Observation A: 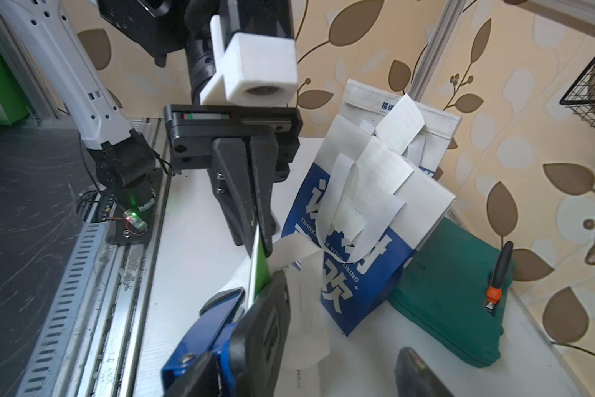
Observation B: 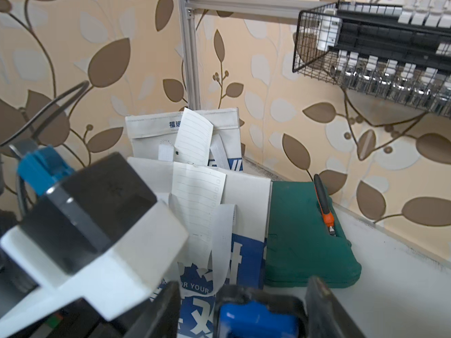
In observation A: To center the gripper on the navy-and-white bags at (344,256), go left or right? right
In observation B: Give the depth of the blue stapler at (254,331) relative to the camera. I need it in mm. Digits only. 100
